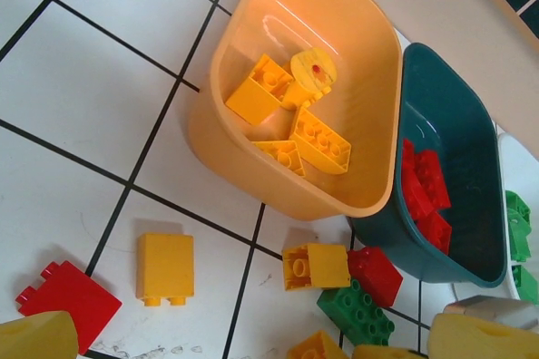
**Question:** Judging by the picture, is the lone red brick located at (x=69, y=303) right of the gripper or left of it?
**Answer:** left

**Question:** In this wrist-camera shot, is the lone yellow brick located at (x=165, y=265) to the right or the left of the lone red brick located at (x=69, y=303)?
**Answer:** right

